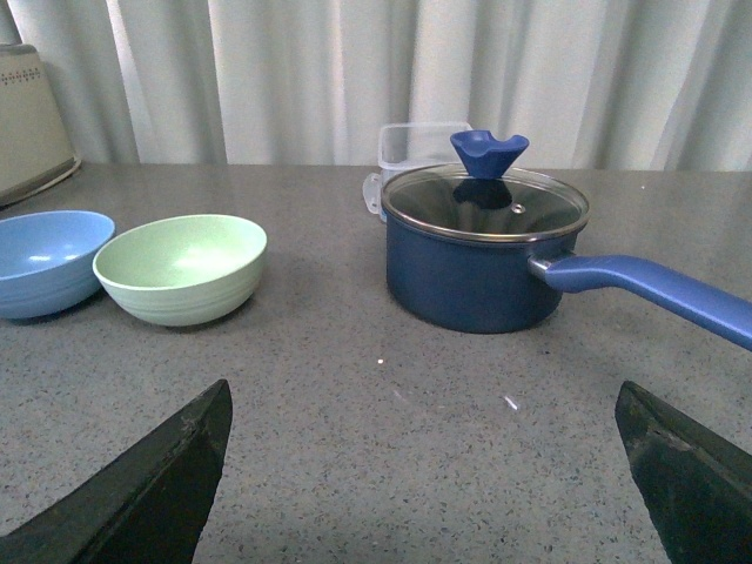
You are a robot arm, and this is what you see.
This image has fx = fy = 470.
the dark blue pot seen at (476, 276) distance from fingertips = 254 mm
the blue knob seen at (488, 152) lateral side = right
the long blue handle seen at (659, 294) distance along gripper axis = 150 mm
the blue knob seen at (488, 152) observed depth = 380 mm
the long blue handle seen at (659, 294) sideways correction = right by 151 mm
